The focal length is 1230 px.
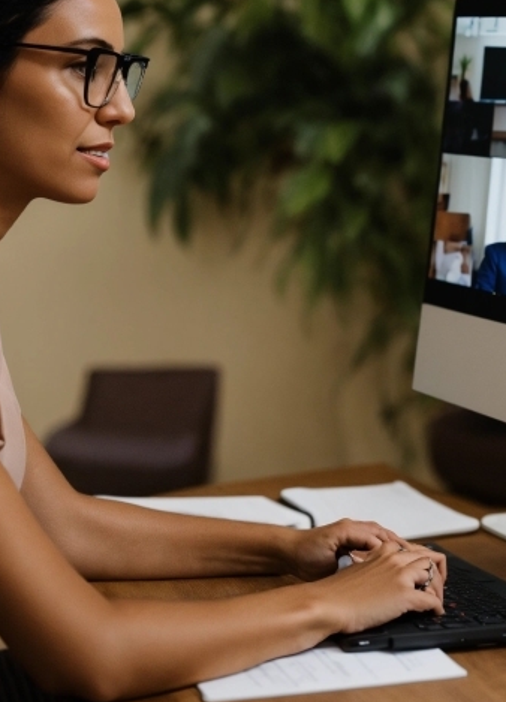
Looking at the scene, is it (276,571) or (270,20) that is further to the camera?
(270,20)

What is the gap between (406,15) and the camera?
287 cm

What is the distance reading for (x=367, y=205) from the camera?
2880 mm

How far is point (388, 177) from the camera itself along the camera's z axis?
2.91 m

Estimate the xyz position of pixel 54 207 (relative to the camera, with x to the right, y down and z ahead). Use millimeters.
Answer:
(-503, -365, 3123)

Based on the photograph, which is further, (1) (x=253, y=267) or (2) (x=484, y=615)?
(1) (x=253, y=267)

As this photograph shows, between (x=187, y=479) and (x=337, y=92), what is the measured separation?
0.99 meters

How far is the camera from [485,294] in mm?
1472

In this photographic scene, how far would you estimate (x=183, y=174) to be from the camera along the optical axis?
2.91 meters

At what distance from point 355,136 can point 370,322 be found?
66cm

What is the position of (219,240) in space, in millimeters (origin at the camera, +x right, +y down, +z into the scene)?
(-89, -293, 3250)

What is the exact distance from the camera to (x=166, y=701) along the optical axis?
102 cm

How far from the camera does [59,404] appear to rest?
3.24 meters

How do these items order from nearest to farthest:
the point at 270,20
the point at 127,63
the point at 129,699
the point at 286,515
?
1. the point at 129,699
2. the point at 127,63
3. the point at 286,515
4. the point at 270,20

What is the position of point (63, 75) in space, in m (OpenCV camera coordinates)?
(-0.18, -0.27, 1.18)

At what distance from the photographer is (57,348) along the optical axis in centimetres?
322

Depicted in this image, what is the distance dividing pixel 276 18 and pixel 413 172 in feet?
1.60

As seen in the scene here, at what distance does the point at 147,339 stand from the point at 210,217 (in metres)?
0.36

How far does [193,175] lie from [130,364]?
0.56m

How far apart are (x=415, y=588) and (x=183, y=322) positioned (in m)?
2.18

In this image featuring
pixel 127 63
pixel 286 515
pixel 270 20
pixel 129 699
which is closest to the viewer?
pixel 129 699

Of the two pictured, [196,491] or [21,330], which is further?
[21,330]

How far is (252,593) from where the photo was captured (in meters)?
1.18
